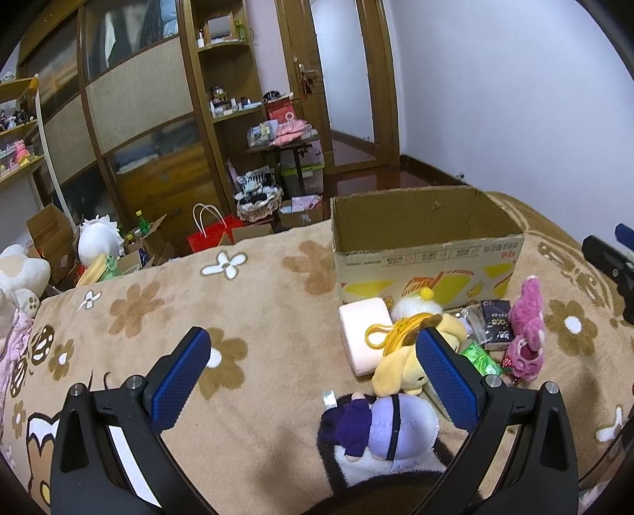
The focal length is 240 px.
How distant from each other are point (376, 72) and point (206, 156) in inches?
61.98

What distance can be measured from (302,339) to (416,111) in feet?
6.865

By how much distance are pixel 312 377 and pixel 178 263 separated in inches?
15.79

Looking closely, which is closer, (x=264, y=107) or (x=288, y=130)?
(x=288, y=130)

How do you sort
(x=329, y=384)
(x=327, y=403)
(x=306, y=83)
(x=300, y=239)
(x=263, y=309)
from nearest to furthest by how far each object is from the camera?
(x=327, y=403), (x=329, y=384), (x=263, y=309), (x=300, y=239), (x=306, y=83)

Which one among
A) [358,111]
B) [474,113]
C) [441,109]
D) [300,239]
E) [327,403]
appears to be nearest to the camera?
[327,403]

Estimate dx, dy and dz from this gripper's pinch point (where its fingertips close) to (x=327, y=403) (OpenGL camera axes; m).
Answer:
(0.014, -0.109, -0.081)

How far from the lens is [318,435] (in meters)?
0.192

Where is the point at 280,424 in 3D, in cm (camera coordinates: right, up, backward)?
(-3.5, -17.2, -21.0)

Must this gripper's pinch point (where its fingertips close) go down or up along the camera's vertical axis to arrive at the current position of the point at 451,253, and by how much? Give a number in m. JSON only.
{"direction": "up", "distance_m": 0.040}

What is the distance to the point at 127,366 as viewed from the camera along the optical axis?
0.913ft

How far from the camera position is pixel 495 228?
0.928 ft

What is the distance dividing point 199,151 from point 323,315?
50.72 inches

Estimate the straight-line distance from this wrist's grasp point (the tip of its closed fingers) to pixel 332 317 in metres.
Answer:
0.195

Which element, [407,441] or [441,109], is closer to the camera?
[407,441]

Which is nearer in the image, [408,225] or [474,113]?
[408,225]

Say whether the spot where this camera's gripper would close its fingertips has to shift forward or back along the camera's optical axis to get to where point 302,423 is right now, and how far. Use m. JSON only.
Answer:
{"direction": "forward", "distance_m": 0.079}

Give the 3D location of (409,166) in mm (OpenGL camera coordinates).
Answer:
(888, 859, -2040)

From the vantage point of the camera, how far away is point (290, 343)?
296mm

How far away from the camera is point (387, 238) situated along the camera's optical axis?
1.268ft

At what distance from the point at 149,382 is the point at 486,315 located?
0.324m

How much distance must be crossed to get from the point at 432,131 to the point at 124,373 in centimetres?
215.4

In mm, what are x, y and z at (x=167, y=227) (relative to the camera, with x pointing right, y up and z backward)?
(-940, 199, -1363)

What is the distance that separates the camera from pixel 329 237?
0.470 metres

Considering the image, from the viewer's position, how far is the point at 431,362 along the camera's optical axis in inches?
3.41

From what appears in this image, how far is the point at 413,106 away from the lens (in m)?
1.669

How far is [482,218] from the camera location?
1.050 ft
